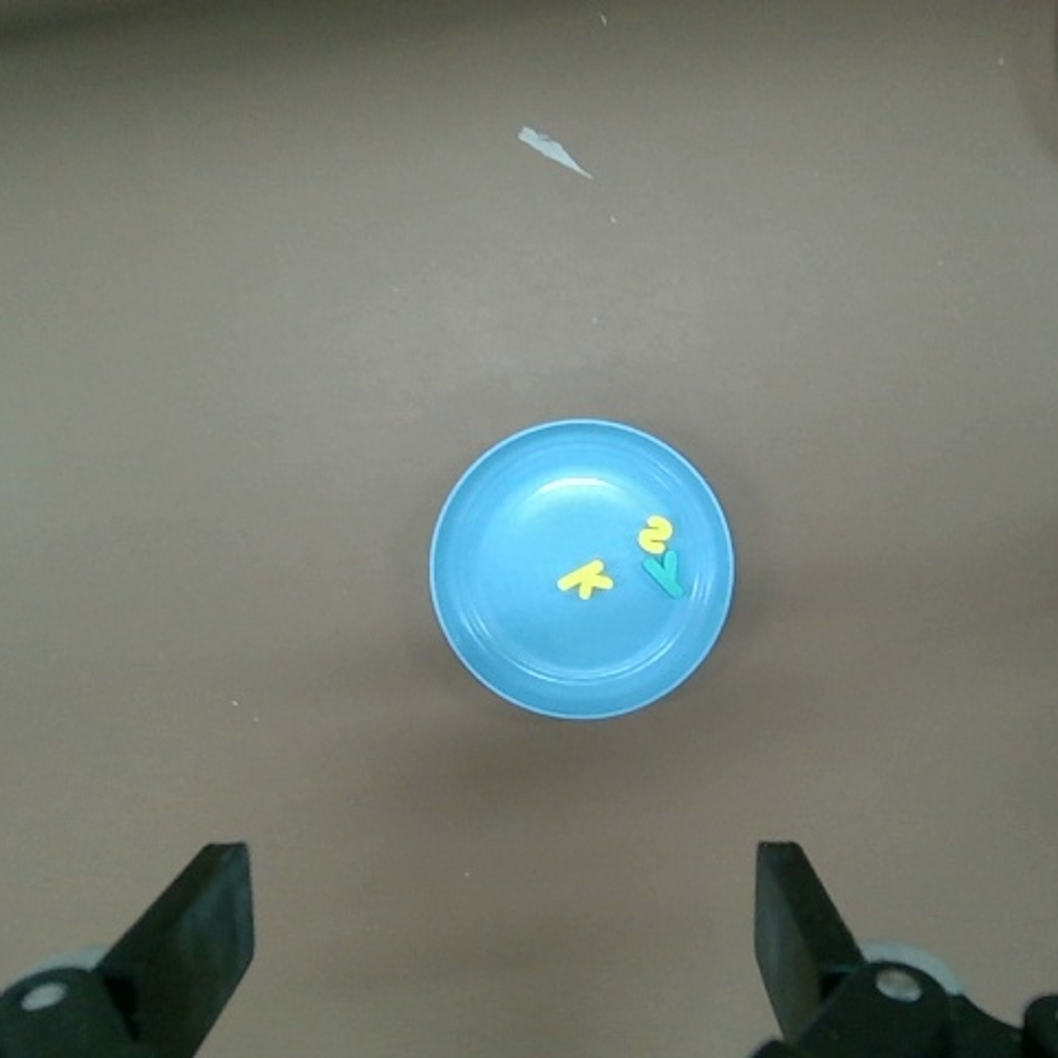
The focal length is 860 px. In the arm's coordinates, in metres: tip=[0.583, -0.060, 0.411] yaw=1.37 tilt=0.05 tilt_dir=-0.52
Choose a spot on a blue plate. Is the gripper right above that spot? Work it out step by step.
Blue plate: pixel (580, 549)
Going straight down, the gripper lands at: (554, 551)
Error right in the picture: about 0.017 m
Error up in the picture: about 0.000 m
Picture right, in the arm's axes = (cos(yaw), sin(yaw)) = (cos(1.37), sin(1.37)) = (0.199, 0.980)
Picture up, in the arm's axes = (-sin(yaw), cos(yaw)) = (-0.980, 0.199)
Move = error right * picture right + error up * picture up = 0.017 * (0.199, 0.980) + 0.000 * (-0.980, 0.199) = (0.003, 0.017) m
Target = tip + move = (0.583, -0.060) + (0.003, 0.017) = (0.586, -0.043) m
Distance to move = sqrt(0.003^2 + 0.017^2) = 0.017 m
Lined up (within 0.02 m)? 0.017 < 0.02, so yes
